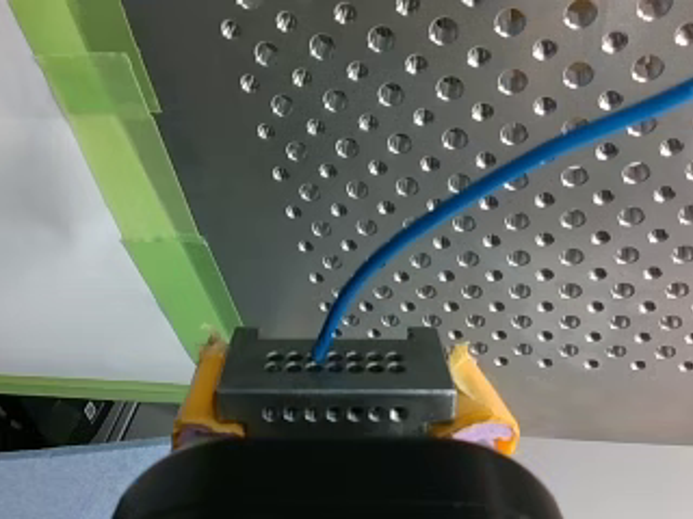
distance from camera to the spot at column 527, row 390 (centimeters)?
I'd say 34 cm.

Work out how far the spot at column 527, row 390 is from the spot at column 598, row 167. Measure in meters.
Just about 0.14 m.

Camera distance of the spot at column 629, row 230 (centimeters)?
Depth: 25 cm.

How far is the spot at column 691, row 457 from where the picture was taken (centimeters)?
36 cm, roughly.

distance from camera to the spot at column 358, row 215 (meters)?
Around 0.27 m.

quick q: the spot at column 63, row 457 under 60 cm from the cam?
Yes

